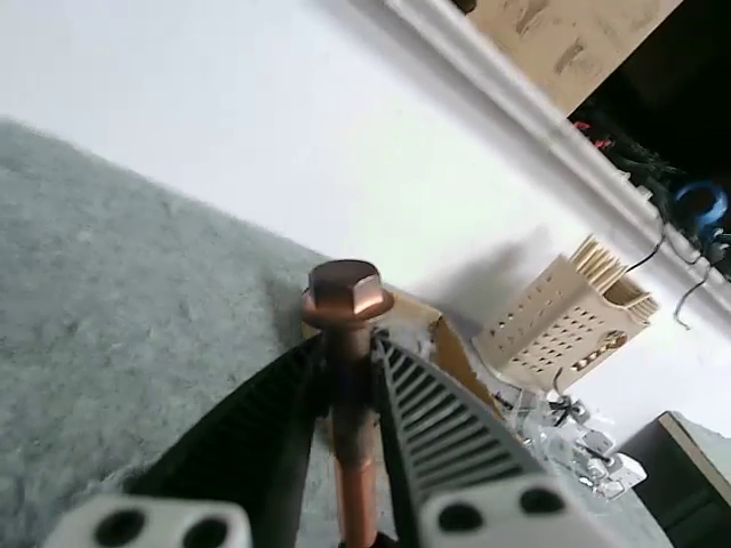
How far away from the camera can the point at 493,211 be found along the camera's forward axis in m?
0.640

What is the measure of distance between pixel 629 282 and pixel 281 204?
0.486 metres

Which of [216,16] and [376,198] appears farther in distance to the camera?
[376,198]

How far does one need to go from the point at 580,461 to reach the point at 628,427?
2.340 ft

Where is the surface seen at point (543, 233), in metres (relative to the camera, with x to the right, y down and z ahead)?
(0.240, -0.054, 0.697)

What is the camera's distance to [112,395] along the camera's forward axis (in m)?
0.261

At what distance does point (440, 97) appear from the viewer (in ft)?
1.680

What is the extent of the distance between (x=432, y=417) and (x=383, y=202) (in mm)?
480

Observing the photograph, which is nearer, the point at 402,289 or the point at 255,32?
the point at 255,32

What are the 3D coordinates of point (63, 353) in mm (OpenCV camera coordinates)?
(-153, 40, 261)

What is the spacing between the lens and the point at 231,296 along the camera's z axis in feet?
1.294

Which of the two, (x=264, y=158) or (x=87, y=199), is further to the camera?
(x=264, y=158)

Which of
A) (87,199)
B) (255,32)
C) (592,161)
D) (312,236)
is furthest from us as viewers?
(592,161)

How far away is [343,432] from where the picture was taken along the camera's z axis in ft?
0.384

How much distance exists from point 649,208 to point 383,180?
16.57 inches

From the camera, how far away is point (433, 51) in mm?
480

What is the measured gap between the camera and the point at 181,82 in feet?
1.354

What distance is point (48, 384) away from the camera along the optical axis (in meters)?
0.243

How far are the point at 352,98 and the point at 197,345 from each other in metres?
0.273

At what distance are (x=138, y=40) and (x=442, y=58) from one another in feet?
0.868

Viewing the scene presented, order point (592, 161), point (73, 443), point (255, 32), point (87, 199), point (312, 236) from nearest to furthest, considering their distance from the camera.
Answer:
point (73, 443)
point (87, 199)
point (255, 32)
point (312, 236)
point (592, 161)

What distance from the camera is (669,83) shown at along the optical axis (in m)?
0.885

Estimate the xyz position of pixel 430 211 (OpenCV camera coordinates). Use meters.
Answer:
(0.075, -0.072, 0.600)
